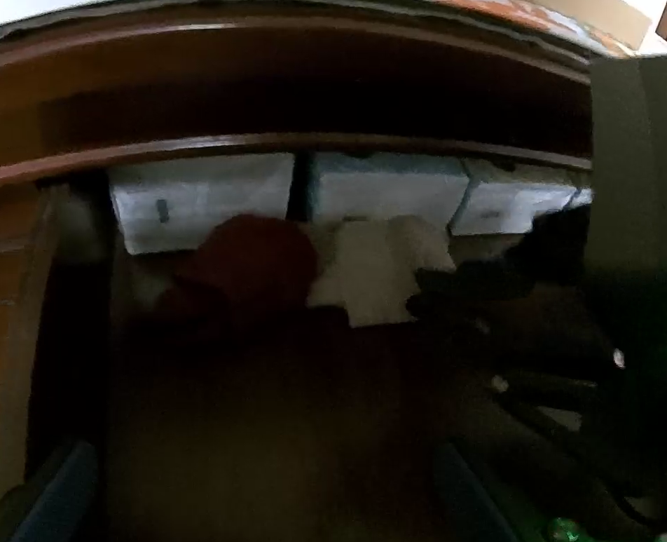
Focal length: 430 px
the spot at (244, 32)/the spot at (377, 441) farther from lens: spot at (377, 441)
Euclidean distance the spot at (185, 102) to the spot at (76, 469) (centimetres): 11
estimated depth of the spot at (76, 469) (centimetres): 8
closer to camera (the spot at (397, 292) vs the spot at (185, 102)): spot at (185, 102)
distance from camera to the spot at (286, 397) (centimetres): 19
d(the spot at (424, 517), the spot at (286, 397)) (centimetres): 8
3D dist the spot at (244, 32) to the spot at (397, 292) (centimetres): 15
